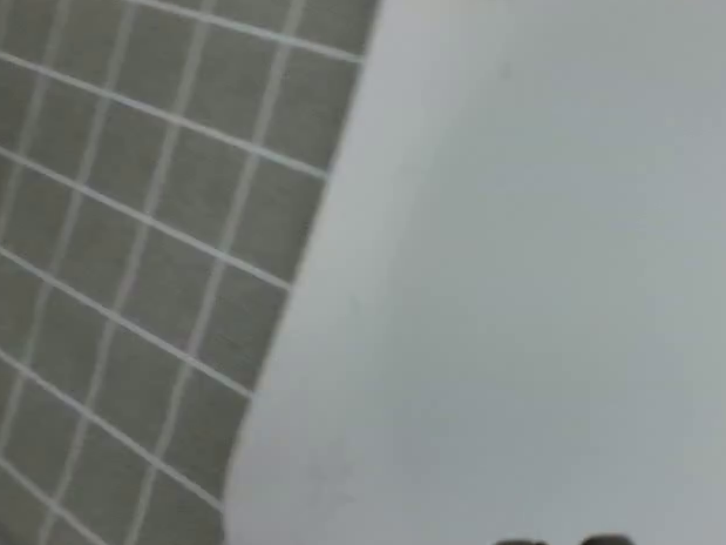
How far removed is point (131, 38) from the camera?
1.507ft

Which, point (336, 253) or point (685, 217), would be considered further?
point (336, 253)

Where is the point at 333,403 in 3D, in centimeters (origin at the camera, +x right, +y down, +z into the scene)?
(-0.9, 4.1, 33.7)

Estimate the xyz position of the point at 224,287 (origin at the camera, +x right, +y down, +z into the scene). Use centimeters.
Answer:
(-4.9, 0.6, 39.4)

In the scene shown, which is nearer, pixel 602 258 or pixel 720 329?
pixel 720 329

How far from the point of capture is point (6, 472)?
0.462 metres

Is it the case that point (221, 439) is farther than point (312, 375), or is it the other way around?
point (221, 439)

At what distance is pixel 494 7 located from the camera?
1.049ft

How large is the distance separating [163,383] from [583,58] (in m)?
0.201

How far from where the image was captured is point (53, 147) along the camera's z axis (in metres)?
0.485

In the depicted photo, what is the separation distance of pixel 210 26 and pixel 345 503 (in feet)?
0.649

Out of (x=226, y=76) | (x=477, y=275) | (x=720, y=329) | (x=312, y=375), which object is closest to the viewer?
(x=720, y=329)

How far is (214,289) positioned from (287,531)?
0.099 meters

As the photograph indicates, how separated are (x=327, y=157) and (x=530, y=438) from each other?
5.17 inches

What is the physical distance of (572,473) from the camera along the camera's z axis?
276 mm

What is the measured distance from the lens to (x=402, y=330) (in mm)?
324

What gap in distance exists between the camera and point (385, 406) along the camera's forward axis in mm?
323

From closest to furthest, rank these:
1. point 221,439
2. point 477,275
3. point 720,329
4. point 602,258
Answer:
point 720,329, point 602,258, point 477,275, point 221,439

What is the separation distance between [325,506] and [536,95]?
14.1 centimetres

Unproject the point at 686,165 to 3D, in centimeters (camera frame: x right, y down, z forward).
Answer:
(8.3, -2.8, 26.9)

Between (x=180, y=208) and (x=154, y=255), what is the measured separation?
0.85 inches

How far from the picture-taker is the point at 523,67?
310mm

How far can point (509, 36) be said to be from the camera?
1.035 feet
